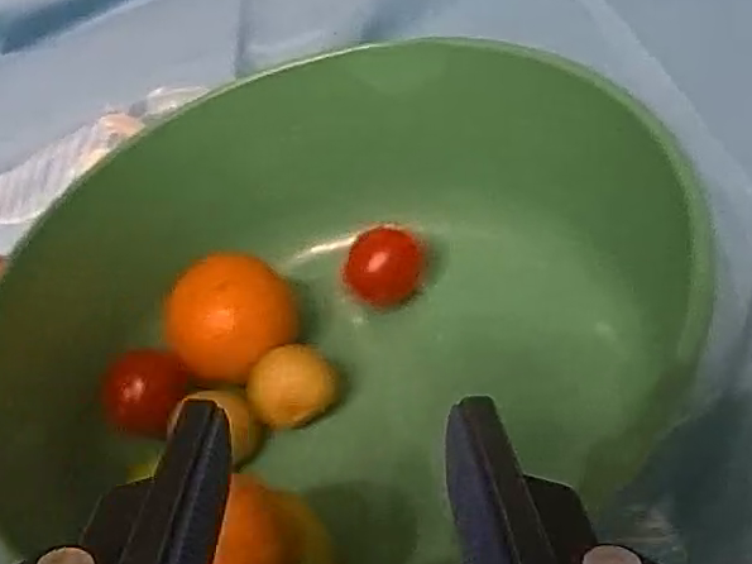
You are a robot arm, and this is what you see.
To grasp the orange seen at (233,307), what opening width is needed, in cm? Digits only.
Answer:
4.3
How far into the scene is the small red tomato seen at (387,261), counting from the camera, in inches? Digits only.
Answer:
10.2
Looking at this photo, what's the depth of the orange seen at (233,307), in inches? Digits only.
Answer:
9.8
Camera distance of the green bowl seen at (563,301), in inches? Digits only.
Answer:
9.5
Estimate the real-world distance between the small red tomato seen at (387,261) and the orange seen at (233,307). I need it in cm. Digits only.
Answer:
5.3
